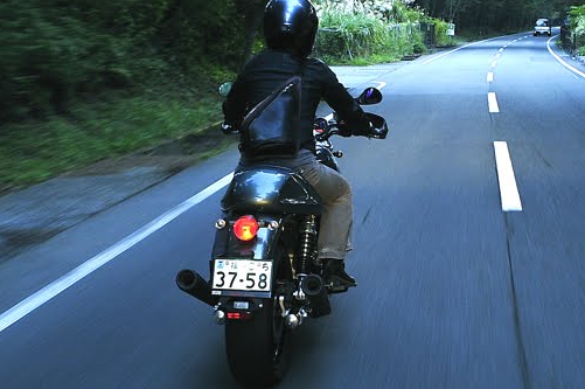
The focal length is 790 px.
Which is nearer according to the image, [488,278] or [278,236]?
[278,236]

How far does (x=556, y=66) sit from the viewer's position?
30400 mm

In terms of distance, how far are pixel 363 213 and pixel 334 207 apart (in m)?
3.12

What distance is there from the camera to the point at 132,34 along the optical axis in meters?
16.0

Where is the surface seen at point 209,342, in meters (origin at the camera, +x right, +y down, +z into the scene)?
(-0.46, 0.83, 4.52)

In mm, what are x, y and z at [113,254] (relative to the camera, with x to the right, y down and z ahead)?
(-1392, 468, 6416)

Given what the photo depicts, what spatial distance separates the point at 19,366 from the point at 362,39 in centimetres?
3324

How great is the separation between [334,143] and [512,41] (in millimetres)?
57420

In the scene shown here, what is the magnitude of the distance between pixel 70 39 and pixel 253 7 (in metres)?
8.58

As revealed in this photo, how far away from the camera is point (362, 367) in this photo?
4.05 m

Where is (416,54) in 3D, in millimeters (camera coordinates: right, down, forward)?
(6724, -7613, 42408)

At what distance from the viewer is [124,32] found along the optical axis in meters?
15.6

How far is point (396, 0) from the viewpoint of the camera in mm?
46837

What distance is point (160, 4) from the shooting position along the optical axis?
16775mm

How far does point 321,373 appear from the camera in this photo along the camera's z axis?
13.2 ft

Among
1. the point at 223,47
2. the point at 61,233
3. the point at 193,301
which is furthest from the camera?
the point at 223,47

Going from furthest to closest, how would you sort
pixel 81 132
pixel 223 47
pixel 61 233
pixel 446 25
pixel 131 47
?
pixel 446 25 → pixel 223 47 → pixel 131 47 → pixel 81 132 → pixel 61 233

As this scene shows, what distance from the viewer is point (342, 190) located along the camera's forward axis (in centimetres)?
446

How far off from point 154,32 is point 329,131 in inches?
508

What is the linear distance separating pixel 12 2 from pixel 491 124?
7.82 meters

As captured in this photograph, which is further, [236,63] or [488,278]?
[236,63]

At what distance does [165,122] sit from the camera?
13.5m

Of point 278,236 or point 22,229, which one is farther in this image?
point 22,229
